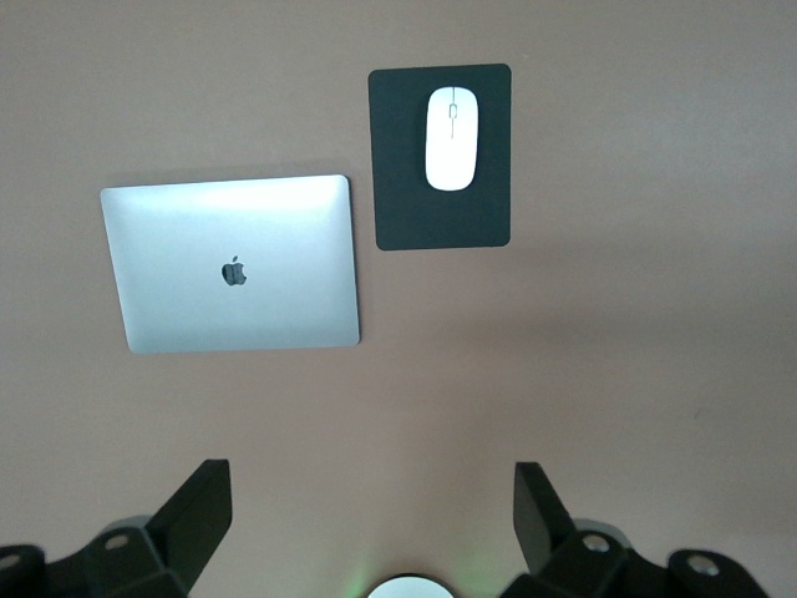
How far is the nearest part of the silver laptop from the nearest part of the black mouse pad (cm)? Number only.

2.8

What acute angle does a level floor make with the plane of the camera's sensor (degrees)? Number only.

12

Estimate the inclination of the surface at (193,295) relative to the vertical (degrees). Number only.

89

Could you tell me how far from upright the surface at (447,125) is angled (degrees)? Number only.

83

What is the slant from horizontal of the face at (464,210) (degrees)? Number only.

1

